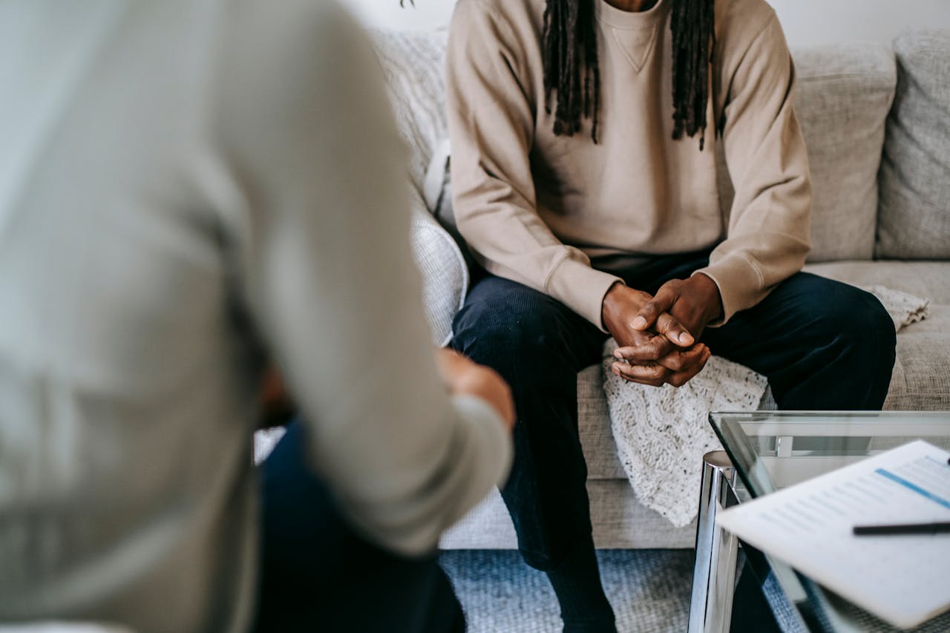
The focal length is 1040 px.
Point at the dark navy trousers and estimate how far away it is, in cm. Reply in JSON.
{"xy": [559, 344], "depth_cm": 143.2}
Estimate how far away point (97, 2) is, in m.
0.766
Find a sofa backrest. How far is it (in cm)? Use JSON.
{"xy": [819, 104], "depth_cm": 188.7}
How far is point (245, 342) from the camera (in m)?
0.819
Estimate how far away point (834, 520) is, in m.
1.021
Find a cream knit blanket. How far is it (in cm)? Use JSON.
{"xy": [684, 423], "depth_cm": 148.5}
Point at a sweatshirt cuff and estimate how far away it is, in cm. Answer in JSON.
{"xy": [491, 443], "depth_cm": 87.2}
